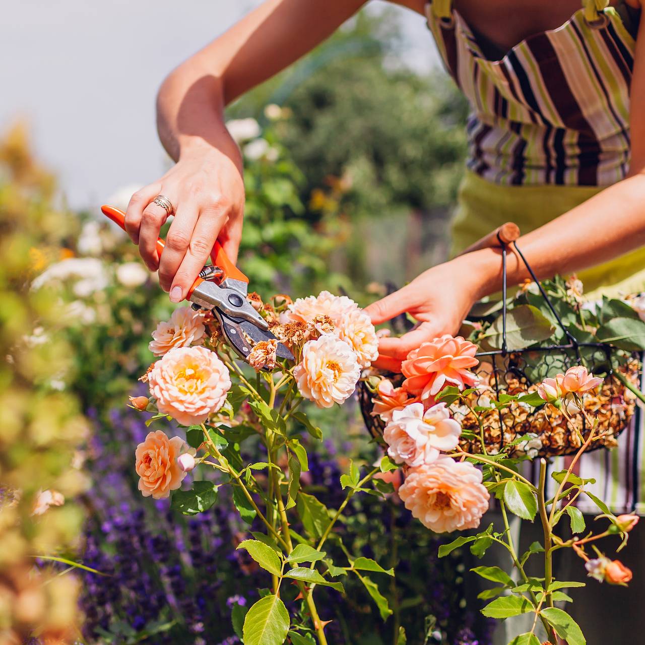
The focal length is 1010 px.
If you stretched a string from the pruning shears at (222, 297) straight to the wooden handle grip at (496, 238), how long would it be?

9.9 inches.

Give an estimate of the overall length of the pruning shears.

8.0 inches.

